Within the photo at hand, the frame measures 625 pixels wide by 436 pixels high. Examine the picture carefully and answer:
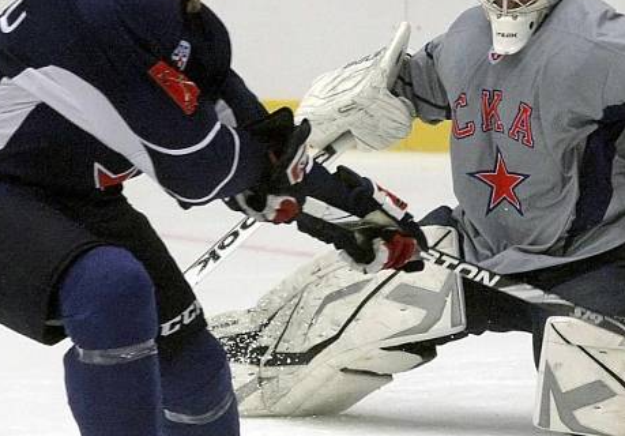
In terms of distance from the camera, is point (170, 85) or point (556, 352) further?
point (556, 352)

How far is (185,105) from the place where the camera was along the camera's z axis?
5.13 meters

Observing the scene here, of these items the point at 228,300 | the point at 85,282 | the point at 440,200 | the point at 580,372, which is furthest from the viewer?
the point at 440,200

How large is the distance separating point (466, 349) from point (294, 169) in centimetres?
376

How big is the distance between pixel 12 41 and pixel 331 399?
2554 mm

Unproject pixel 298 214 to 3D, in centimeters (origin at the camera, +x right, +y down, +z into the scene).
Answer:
(-2, 0, 565)

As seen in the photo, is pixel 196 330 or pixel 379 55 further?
pixel 379 55

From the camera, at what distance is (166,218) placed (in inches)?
517

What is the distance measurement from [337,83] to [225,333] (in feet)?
2.02

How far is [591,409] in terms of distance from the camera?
7225mm

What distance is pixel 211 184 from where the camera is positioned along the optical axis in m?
5.23

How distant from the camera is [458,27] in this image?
8.00m

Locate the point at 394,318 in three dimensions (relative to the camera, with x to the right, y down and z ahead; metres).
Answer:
(0.15, 0.18, 7.59)

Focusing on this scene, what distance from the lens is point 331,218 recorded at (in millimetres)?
6001

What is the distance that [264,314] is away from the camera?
796 centimetres

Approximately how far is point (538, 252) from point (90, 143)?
2419 millimetres

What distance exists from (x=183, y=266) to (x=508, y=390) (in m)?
3.09

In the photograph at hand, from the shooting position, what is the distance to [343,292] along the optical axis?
775cm

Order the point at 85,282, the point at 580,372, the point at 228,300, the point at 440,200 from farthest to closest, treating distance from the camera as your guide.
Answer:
1. the point at 440,200
2. the point at 228,300
3. the point at 580,372
4. the point at 85,282

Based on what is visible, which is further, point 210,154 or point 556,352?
point 556,352

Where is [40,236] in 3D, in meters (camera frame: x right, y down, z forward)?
(-0.34, 0.02, 5.20)

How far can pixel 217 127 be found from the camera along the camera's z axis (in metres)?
5.22

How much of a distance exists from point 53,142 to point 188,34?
0.28 m
